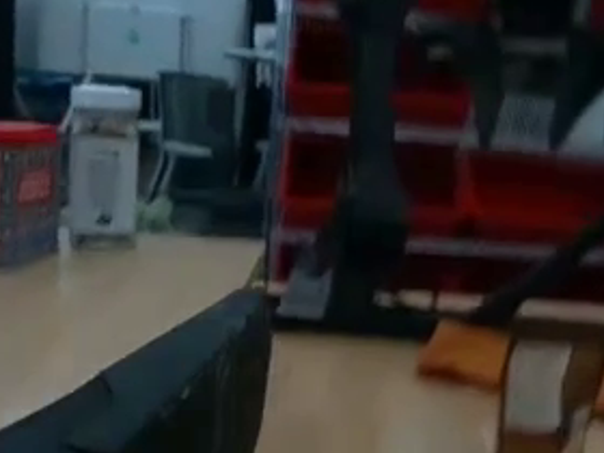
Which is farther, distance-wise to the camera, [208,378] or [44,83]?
[44,83]

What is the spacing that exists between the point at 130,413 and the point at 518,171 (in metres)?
2.287

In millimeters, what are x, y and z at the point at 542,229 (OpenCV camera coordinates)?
(730, 10, 2051)

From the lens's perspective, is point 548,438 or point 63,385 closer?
point 63,385

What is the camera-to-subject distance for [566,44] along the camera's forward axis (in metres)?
0.454

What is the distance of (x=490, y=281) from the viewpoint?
6.900 ft

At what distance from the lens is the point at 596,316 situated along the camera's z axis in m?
0.462

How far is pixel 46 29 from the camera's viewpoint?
16.367 ft

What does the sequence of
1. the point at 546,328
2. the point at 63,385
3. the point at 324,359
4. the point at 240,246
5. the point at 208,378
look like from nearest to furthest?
the point at 208,378 → the point at 63,385 → the point at 546,328 → the point at 240,246 → the point at 324,359

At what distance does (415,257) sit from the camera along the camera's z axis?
210.5 centimetres

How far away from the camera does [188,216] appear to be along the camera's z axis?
130.72 inches

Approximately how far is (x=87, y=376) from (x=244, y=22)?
4.795 meters

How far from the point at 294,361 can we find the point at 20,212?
334mm

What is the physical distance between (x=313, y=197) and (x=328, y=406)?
1.489m

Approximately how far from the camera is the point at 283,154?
2.071 meters

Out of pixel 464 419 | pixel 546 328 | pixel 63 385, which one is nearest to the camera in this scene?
pixel 63 385

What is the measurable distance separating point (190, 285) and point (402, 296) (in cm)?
49.5

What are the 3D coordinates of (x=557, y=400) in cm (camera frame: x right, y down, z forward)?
(17.7, 12.0, 46.8)

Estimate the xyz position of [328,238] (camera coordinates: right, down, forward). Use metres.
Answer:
(0.033, 0.013, 0.797)

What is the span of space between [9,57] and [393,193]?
148.51 inches

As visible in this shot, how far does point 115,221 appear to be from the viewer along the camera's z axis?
0.491m

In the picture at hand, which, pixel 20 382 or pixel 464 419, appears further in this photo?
pixel 464 419

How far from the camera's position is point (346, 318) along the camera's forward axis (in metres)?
0.783
